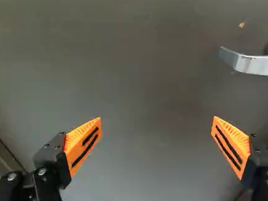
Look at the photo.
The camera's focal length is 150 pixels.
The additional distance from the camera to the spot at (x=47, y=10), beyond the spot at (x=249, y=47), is 0.067 m.
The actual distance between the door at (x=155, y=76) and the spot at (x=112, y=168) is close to 0.383 m.
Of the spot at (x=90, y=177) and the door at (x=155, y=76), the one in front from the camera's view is the door at (x=155, y=76).
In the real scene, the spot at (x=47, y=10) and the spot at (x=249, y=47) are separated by 0.353 m, point to point.
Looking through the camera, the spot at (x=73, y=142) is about 0.142 m away.
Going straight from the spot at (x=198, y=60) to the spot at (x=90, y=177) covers 0.587 m.
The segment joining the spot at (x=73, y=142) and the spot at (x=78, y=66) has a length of 0.219 m.
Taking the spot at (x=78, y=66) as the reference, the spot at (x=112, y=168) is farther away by 0.203 m.
